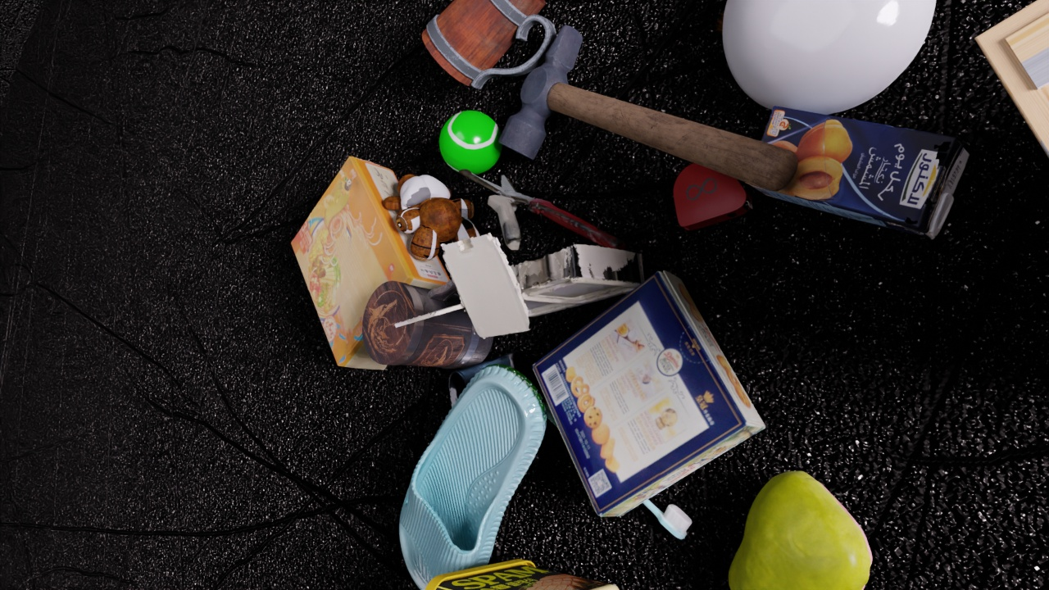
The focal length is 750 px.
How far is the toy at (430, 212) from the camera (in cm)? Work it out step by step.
Edges: (408, 174), (447, 243)
Actual span: about 8.4 cm
Span in the image = sqrt((447 - 408)^2 + (243 - 174)^2) = 79 px
Depth = focal length * actual span / span in the image = 750 * 8.4 / 79 = 79.7 cm
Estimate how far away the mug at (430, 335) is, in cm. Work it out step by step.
Edges: (362, 332), (493, 339)
Actual span: about 12.9 cm
Span in the image = sqrt((493 - 362)^2 + (339 - 332)^2) = 131 px
Depth = focal length * actual span / span in the image = 750 * 12.9 / 131 = 73.9 cm
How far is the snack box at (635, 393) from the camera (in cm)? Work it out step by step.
Edges: (599, 316), (691, 474)
Actual span: about 14.6 cm
Span in the image = sqrt((691 - 599)^2 + (474 - 316)^2) = 183 px
Depth = focal length * actual span / span in the image = 750 * 14.6 / 183 = 59.8 cm
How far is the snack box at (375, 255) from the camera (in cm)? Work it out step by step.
Edges: (319, 200), (385, 367)
Actual span: about 20.4 cm
Span in the image = sqrt((385 - 319)^2 + (367 - 200)^2) = 180 px
Depth = focal length * actual span / span in the image = 750 * 20.4 / 180 = 85.0 cm
